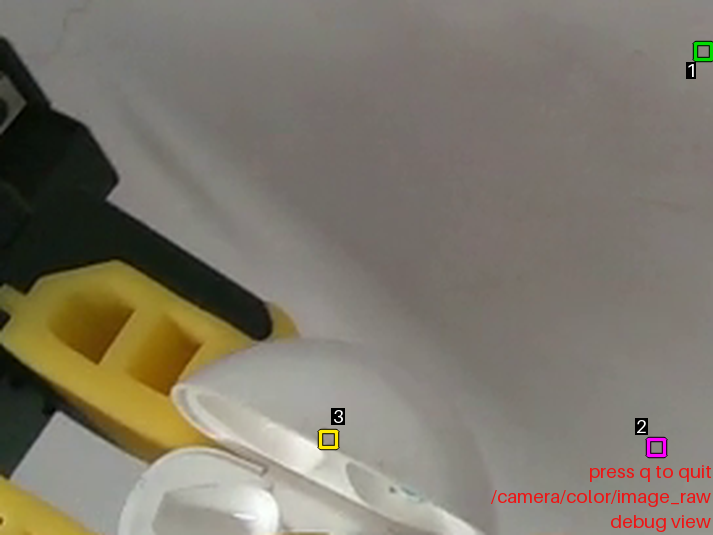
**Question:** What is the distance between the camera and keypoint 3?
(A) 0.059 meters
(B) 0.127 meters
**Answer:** (B) 0.127 meters

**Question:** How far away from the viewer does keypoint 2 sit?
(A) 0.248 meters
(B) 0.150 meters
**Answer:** (A) 0.248 meters

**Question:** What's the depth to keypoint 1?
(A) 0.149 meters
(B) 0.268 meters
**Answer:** (B) 0.268 meters

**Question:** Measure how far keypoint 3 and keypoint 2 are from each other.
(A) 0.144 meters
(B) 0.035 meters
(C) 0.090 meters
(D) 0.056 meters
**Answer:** (A) 0.144 meters

